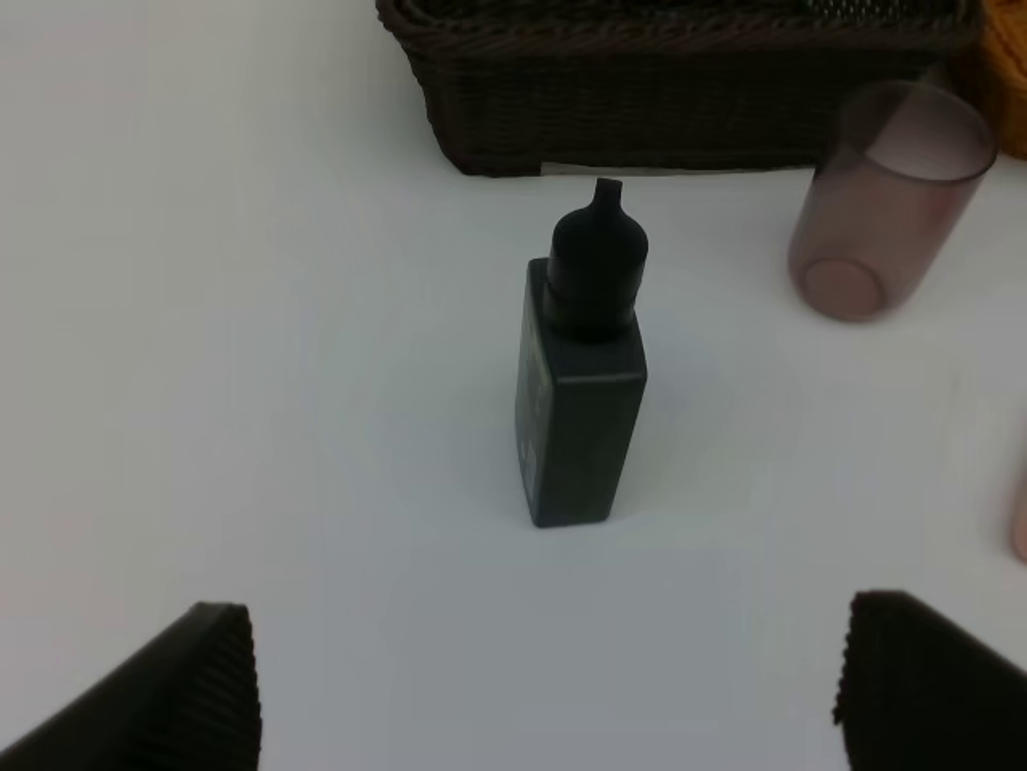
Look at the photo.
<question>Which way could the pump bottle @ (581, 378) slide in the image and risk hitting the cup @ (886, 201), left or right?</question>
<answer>right</answer>
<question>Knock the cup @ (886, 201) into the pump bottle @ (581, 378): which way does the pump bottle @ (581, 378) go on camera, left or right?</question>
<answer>left</answer>
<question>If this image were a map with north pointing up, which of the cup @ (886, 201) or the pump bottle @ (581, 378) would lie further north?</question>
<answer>the cup</answer>
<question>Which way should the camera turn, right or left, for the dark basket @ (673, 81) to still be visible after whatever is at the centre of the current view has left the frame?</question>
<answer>right</answer>
